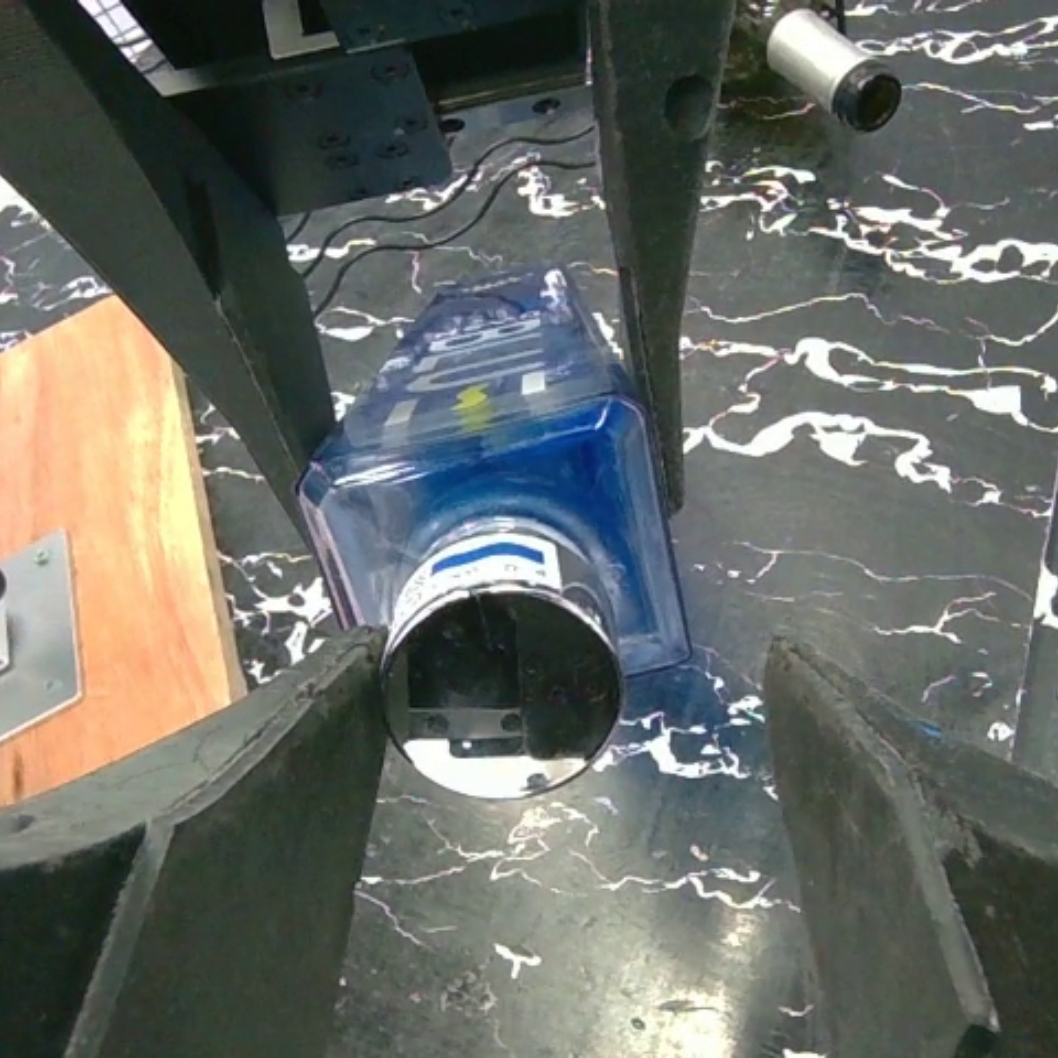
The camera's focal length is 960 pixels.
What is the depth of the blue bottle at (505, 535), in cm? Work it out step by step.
Real size ≈ 5.8 cm
Opposite edges: (332, 593), (658, 485)
Size in pixels = √((658 − 332)² + (593 − 485)²) = 343 px
Distance = focal length × real size ÷ size in pixels = 960 × 5.8 ÷ 343 = 16.2 cm
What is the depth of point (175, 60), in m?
0.154
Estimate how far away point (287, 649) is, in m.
0.395
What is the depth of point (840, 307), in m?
0.415
